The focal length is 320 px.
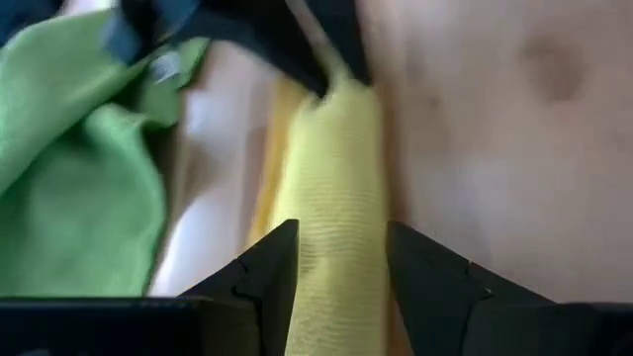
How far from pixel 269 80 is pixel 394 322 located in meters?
0.150

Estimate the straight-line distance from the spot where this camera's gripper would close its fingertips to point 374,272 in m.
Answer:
0.018

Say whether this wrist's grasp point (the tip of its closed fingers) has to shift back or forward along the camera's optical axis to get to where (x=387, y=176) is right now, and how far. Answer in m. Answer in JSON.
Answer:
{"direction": "forward", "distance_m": 0.034}

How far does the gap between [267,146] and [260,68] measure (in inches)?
2.35

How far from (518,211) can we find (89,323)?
0.424ft

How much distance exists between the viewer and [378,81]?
0.539 ft

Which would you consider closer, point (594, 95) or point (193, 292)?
point (193, 292)

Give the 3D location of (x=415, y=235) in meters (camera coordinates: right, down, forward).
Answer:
(0.028, 0.016, 0.092)

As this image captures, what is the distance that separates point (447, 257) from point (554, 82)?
0.101m

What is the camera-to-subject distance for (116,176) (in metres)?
0.198

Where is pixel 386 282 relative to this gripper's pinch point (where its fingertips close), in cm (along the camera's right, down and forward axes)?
(1.5, 1.8, 0.8)

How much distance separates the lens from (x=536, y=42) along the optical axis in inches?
5.44

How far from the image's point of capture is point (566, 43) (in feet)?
0.436

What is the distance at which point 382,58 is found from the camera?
0.168 m

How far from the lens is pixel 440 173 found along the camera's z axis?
135mm

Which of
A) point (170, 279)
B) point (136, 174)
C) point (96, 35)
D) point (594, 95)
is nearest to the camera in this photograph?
point (594, 95)

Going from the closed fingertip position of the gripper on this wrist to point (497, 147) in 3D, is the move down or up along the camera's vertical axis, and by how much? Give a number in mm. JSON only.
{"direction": "up", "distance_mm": 32}

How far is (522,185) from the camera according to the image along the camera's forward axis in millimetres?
120

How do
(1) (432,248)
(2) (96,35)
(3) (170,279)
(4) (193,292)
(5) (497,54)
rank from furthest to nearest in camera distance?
1. (2) (96,35)
2. (3) (170,279)
3. (5) (497,54)
4. (1) (432,248)
5. (4) (193,292)

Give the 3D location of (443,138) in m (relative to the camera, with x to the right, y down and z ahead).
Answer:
(0.054, -0.018, 0.139)

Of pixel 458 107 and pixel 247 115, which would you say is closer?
pixel 458 107

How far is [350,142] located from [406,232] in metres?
0.053

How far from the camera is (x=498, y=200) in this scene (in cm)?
12.2

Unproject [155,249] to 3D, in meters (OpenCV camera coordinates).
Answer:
(-0.094, 0.040, 0.182)

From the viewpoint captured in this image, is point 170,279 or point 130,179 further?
point 130,179

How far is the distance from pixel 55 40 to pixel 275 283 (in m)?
0.265

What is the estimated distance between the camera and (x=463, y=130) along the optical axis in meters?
0.137
